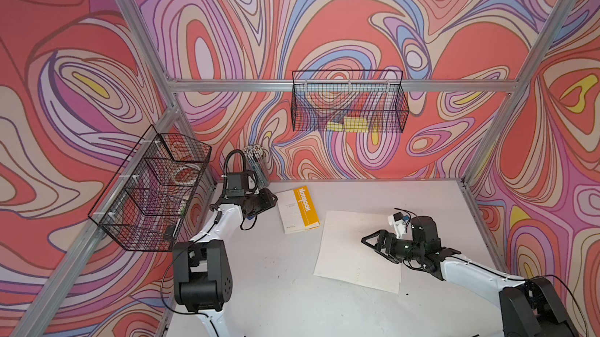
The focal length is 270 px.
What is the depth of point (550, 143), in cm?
79.8
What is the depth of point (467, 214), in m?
1.12
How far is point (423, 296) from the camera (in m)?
0.89
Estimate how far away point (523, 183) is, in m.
0.91
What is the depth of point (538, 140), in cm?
84.6
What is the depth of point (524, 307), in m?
0.45
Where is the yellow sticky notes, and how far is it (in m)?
(348, 124), 0.837 m
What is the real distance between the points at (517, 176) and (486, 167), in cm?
20.0
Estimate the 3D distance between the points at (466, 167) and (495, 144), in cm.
17.8
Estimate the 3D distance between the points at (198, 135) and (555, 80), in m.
1.22
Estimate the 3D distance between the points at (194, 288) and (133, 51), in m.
0.73
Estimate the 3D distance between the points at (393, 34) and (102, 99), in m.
0.82
